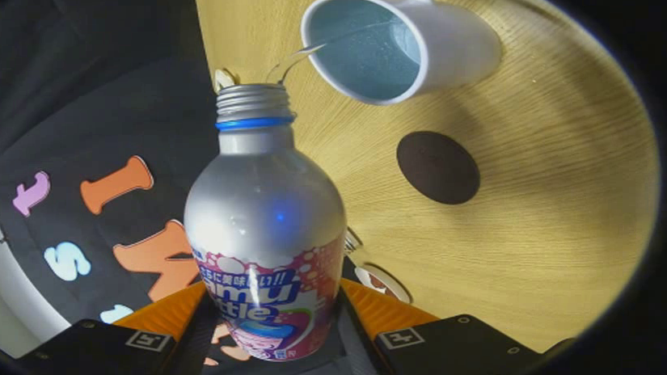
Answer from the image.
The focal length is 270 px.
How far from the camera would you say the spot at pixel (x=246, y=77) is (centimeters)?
About 53.9 cm
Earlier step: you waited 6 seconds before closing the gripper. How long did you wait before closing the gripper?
I waited 6 seconds before closing the gripper.
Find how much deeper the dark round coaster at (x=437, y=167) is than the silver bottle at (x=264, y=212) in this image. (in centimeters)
About 20.8 cm
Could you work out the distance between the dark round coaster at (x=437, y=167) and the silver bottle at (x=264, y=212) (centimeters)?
About 25.8 cm
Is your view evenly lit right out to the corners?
No, some corners of the view are dark.
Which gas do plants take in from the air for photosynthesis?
Carbon dioxide
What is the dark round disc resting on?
It is resting on the light wooden surface.
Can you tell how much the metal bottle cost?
No, the photo doesn't show what the bottle cost.
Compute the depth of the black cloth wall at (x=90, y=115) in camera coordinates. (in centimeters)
About 62.0 cm
